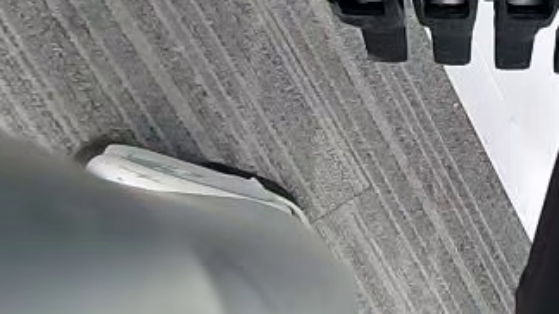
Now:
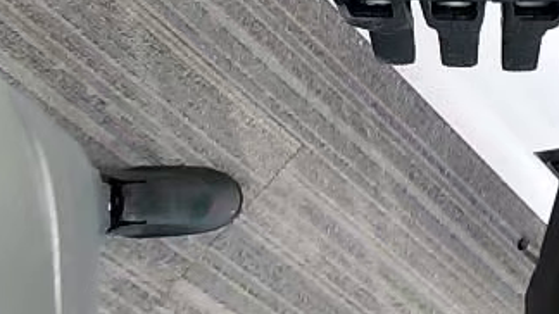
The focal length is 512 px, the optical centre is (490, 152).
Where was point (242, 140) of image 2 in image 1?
[317, 165]
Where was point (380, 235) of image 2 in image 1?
[413, 299]
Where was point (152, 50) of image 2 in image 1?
[267, 59]
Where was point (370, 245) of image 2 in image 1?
[400, 307]
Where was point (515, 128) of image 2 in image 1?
out of view
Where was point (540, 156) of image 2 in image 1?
out of view
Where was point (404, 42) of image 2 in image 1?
on the gripper
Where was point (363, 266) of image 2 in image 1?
out of view
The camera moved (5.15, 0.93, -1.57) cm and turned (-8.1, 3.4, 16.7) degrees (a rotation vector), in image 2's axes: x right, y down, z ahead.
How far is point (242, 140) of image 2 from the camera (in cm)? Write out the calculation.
In image 1: (317, 165)
Lens distortion: small
With the camera's turn undone = (317, 165) rotated by (8.1, -3.4, -16.7) degrees = (284, 148)
Disparity in x = 284 - 242 = 42 px
Pixels from centre = 284 - 490 = -206 px
Depth = (focal length × move right - pixels from centre × move ahead) / disparity = (512 × 5.15 - (-206) × (-1.57)) / 42 = (2636.8 - 323.42) / 42 = 2313.38 / 42 = 55.1 cm
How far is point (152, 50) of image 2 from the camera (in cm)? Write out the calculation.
In image 1: (267, 59)
Lens distortion: small
With the camera's turn undone = (267, 59) rotated by (8.1, -3.4, -16.7) degrees = (194, 57)
Disparity in x = 194 - 152 = 42 px
Pixels from centre = 194 - 490 = -296 px
Depth = (focal length × move right - pixels from centre × move ahead) / disparity = (512 × 5.15 - (-296) × (-1.57)) / 42 = (2636.8 - 464.72) / 42 = 2172.08 / 42 = 51.7 cm
